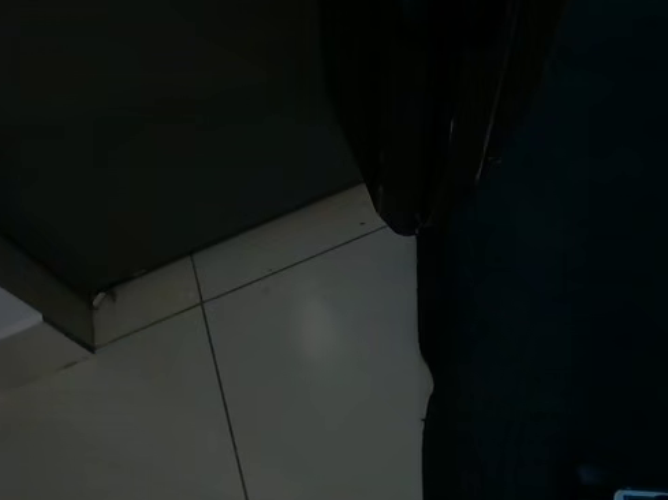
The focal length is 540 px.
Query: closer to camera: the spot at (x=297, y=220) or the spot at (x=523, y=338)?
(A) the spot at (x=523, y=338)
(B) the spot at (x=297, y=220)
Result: A
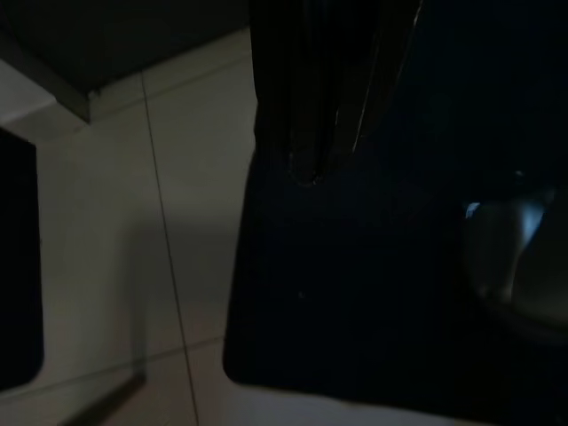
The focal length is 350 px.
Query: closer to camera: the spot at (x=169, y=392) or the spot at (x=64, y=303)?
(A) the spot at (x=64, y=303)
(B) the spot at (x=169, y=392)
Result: B
